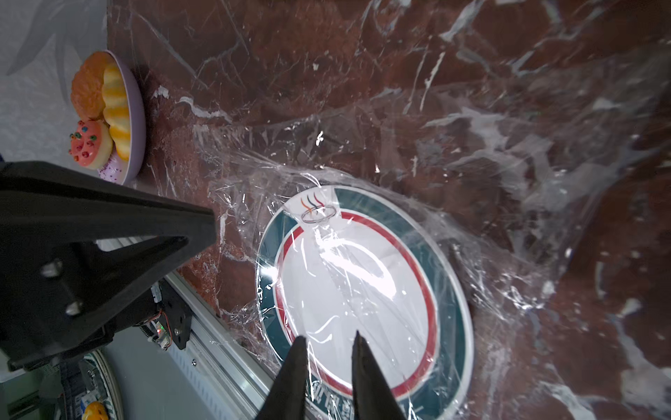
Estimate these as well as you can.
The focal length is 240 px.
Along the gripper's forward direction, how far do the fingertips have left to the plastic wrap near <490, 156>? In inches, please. 2.8 inches.
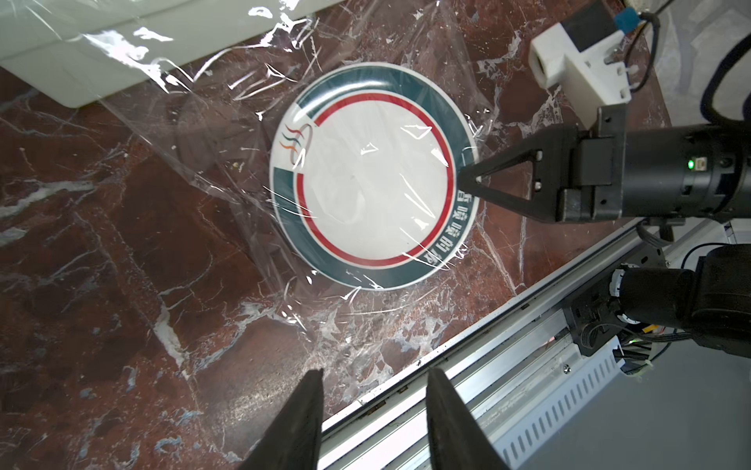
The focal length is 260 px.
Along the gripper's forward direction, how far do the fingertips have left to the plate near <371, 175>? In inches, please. 6.8 inches.
